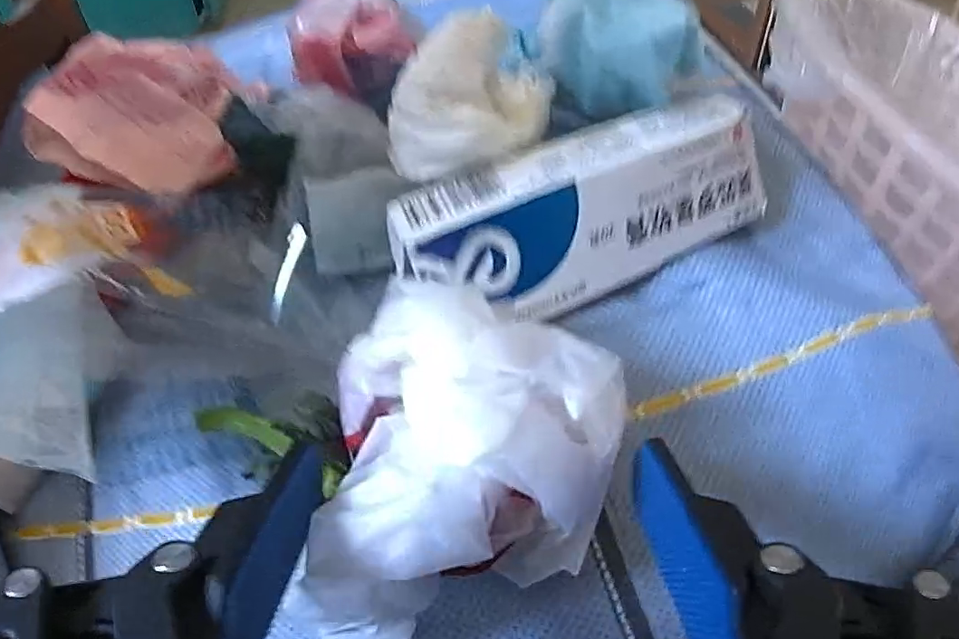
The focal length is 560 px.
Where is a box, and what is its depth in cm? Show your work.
Pixel: (570, 222)
Edges: (554, 141), (607, 291)
Size in the image = √((607 − 554)² + (291 − 141)²) = 159 px
Physical size ≈ 5.5 cm
Depth = focal length × physical size / size in the image = 560 × 5.5 / 159 = 19.4 cm
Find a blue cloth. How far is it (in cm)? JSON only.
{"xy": [861, 454], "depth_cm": 15.0}
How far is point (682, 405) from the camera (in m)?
0.169
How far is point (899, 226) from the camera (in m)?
0.197
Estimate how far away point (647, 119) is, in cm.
18.9
